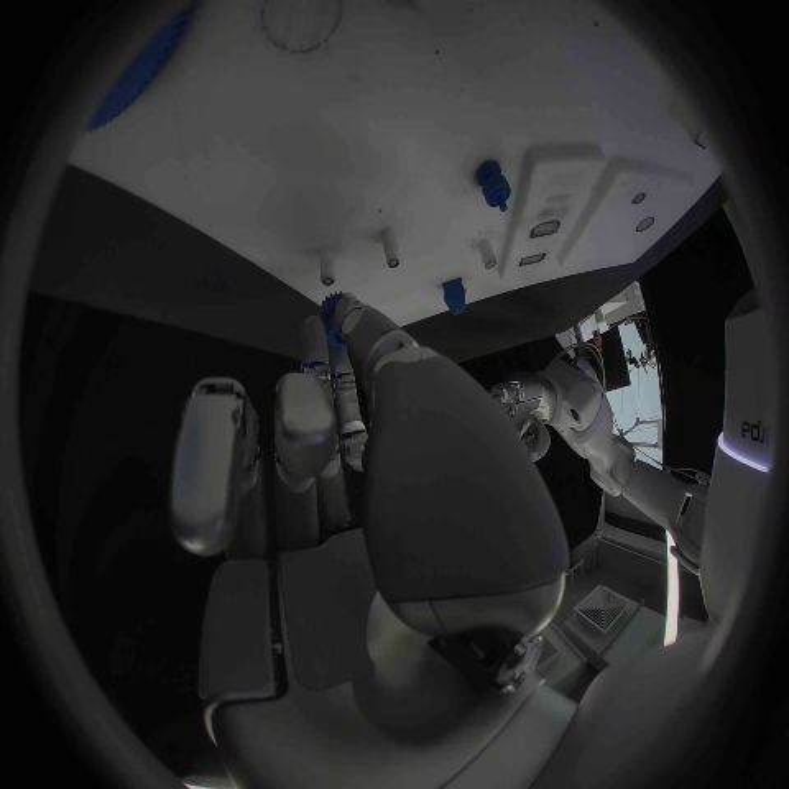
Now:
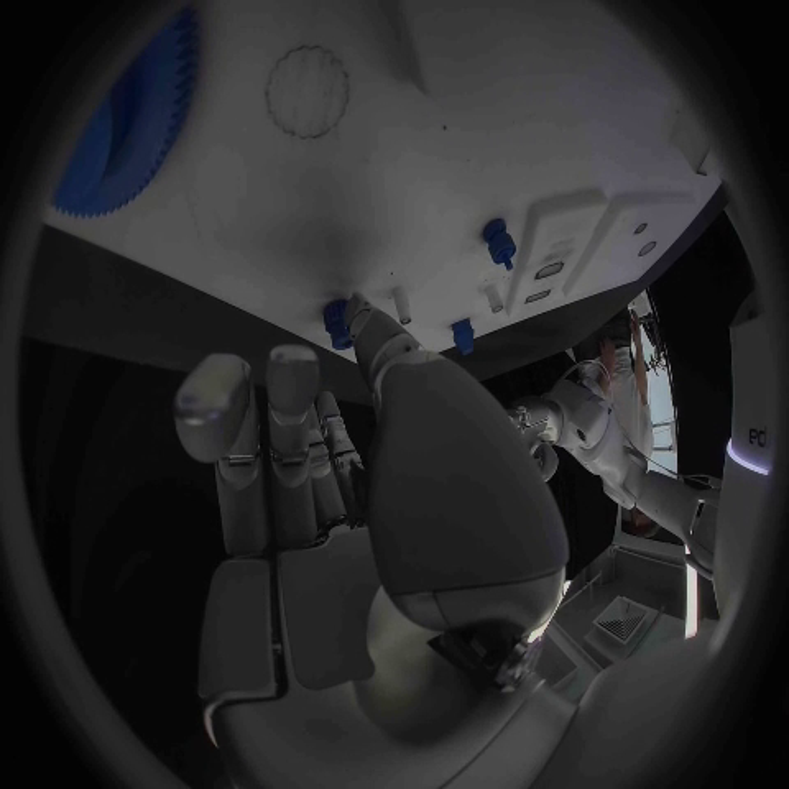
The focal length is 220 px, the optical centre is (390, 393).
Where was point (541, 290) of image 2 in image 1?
[536, 252]
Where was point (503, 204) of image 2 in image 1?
[498, 145]
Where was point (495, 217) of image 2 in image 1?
[489, 159]
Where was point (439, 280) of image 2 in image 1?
[430, 226]
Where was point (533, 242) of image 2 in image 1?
[528, 191]
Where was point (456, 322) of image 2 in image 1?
[447, 281]
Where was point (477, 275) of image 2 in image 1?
[470, 226]
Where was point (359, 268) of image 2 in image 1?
[346, 202]
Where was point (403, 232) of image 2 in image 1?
[393, 164]
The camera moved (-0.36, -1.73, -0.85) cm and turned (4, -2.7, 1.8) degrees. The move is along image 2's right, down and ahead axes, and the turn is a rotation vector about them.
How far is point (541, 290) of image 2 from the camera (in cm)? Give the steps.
Same point in image 1: (536, 252)
Lens distortion: too large to triangulate
Depth ≈ 16.0 cm
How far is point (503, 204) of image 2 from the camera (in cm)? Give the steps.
Same point in image 1: (498, 145)
Lens distortion: too large to triangulate
Depth ≈ 8.8 cm
